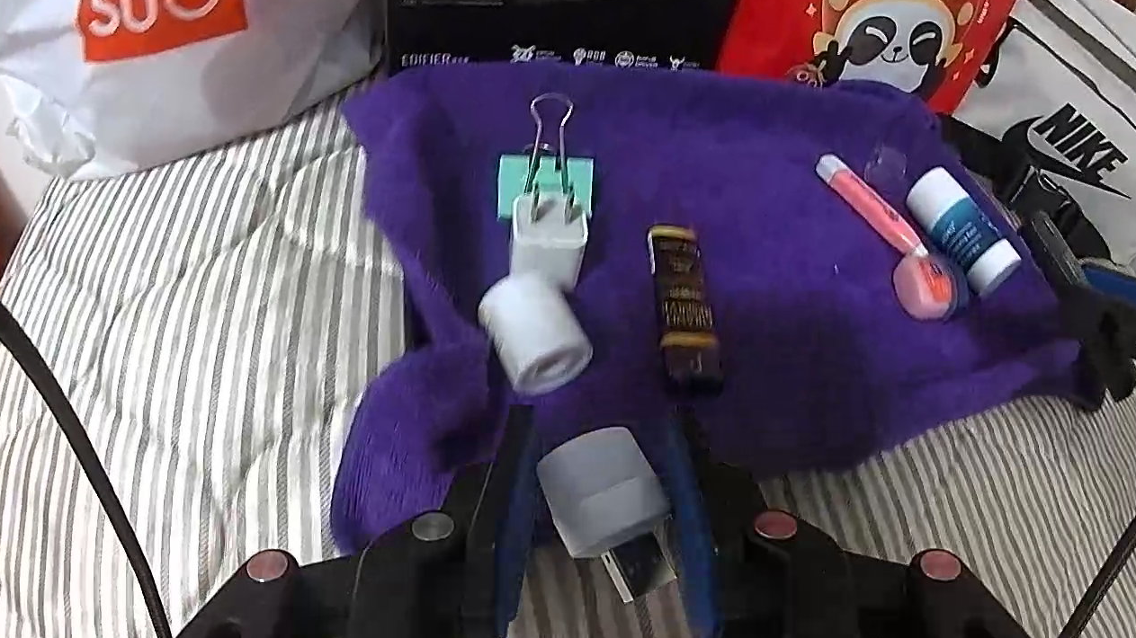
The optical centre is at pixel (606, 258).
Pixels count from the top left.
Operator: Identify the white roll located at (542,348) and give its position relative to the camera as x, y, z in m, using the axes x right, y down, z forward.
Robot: (-0.018, 0.021, 0.171)
